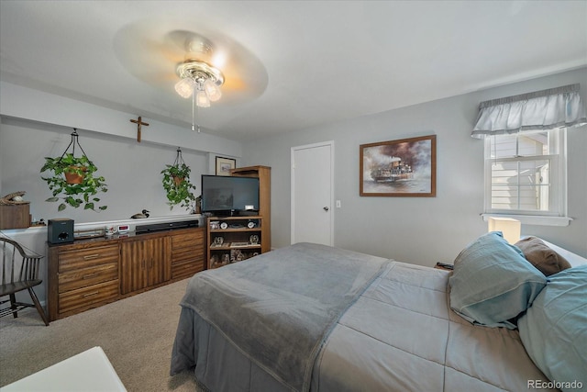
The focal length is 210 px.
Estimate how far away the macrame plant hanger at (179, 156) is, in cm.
362.9
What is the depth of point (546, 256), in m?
1.02
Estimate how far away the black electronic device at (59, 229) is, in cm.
215.4
